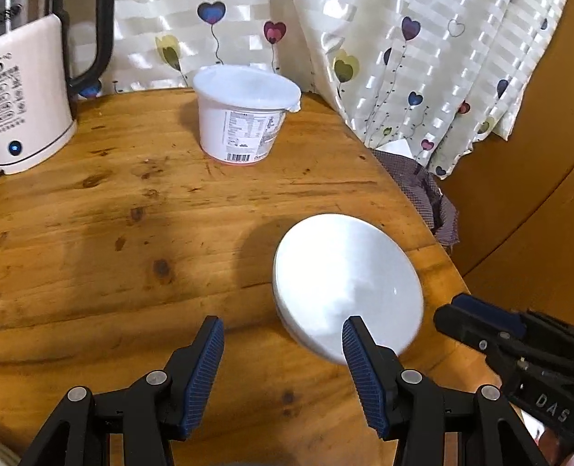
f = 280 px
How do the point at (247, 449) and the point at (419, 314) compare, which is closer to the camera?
The point at (247, 449)
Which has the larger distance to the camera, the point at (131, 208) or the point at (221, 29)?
The point at (221, 29)
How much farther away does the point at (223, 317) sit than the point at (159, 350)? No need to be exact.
~30 millimeters
